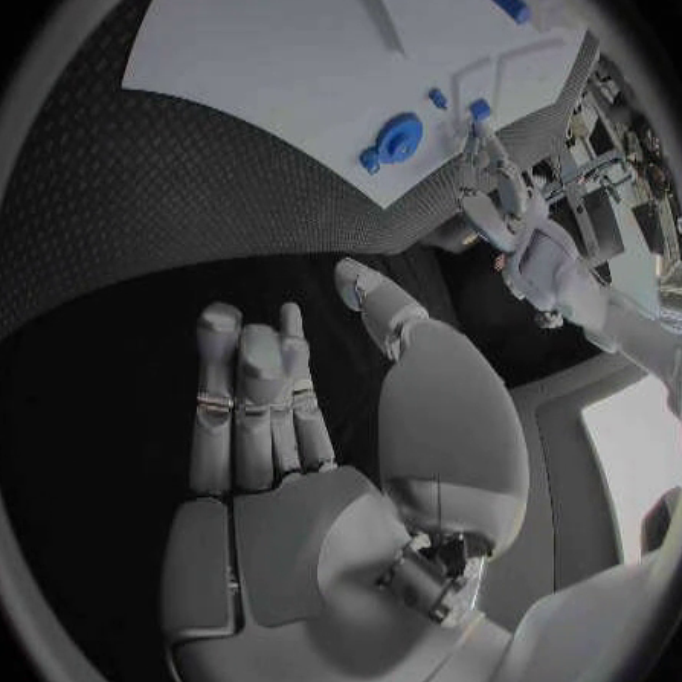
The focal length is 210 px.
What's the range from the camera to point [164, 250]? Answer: 16.3 centimetres
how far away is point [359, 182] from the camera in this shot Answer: 25.5 centimetres
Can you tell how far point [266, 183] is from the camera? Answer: 18.3 centimetres
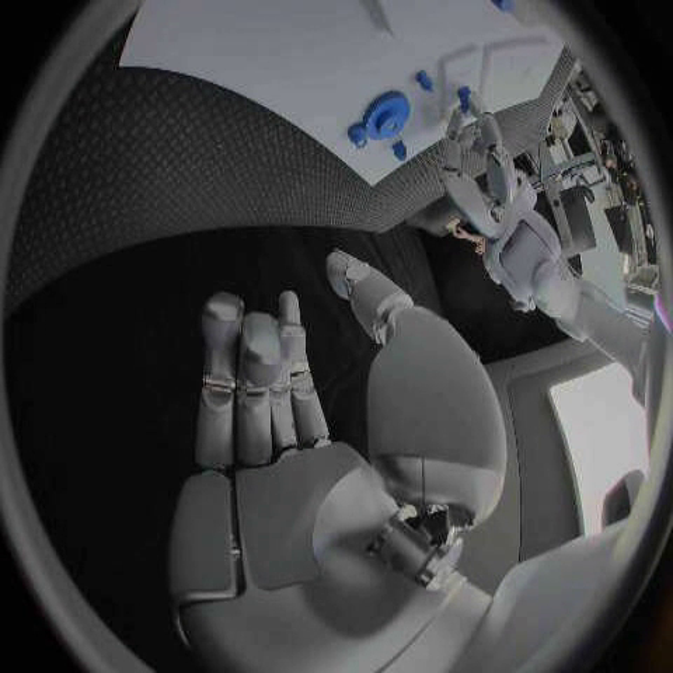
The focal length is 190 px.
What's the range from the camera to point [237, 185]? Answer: 18.3 centimetres
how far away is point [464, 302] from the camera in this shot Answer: 261.7 centimetres
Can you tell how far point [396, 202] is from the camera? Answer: 47.8 centimetres
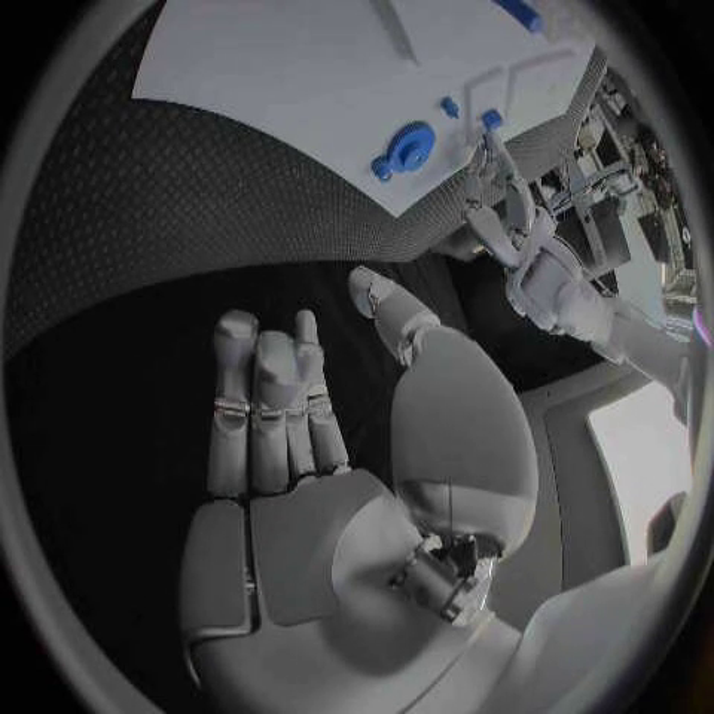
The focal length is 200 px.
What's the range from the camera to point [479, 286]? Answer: 256.0 centimetres
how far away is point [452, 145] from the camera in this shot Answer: 19.6 centimetres
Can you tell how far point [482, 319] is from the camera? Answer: 270.4 centimetres
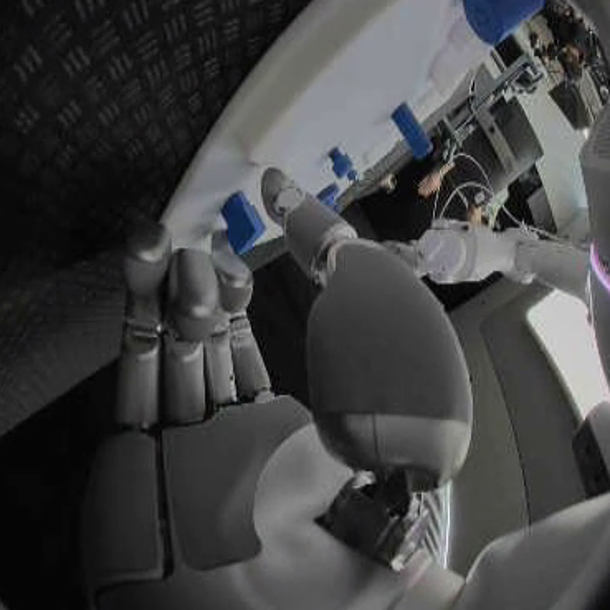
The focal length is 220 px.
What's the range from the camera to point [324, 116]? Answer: 8.6 centimetres
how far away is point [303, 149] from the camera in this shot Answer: 10.1 centimetres
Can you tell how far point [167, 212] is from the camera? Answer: 9.1 centimetres
